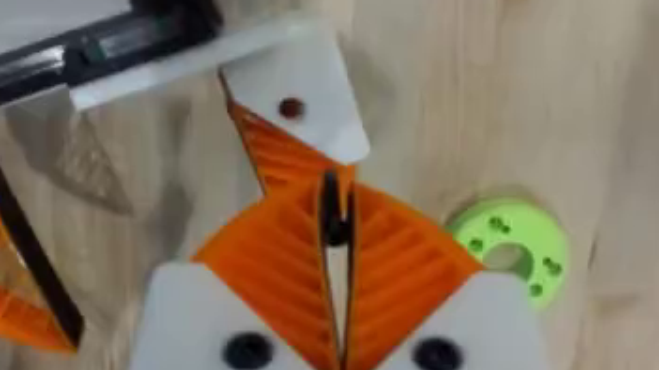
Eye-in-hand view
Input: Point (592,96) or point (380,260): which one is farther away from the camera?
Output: point (592,96)
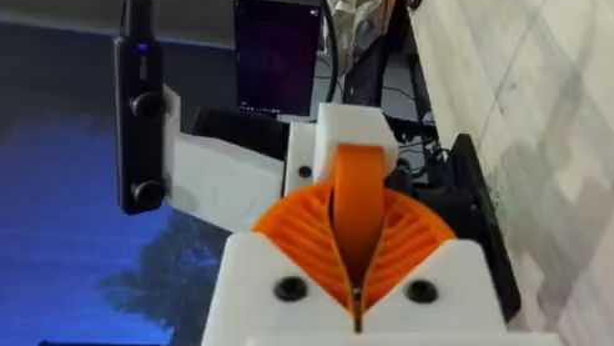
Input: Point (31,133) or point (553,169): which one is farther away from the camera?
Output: point (31,133)
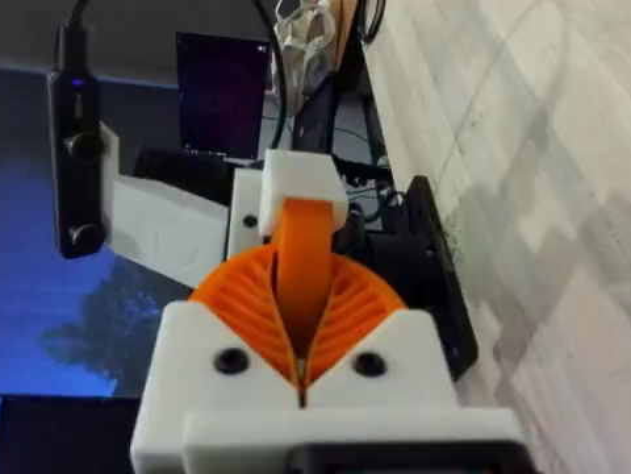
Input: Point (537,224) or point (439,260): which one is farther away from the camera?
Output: point (439,260)
